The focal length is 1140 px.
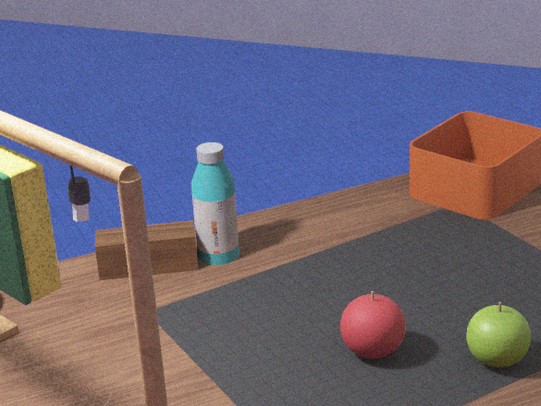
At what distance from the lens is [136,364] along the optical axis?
115.4cm

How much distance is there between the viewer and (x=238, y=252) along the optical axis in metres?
1.33

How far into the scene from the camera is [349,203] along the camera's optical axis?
1445mm

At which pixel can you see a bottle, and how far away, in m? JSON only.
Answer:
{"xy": [215, 207], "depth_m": 1.289}

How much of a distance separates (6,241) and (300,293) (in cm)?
43.2

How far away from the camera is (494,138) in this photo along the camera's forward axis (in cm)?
149.6

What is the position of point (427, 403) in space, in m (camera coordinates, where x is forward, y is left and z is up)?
(1.071, -0.147, -0.188)

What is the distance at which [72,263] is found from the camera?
1.35 meters

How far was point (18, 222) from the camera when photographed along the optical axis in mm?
892

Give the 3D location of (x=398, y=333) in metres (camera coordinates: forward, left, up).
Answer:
(1.115, -0.125, -0.127)

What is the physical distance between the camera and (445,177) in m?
1.40

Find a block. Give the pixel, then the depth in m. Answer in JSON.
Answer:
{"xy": [164, 245], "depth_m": 1.296}

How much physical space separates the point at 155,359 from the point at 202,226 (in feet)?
1.45

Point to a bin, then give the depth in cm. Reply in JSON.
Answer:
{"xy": [470, 179], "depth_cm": 137.3}

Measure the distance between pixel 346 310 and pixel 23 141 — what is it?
39.4cm

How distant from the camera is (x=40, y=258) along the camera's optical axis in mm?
916
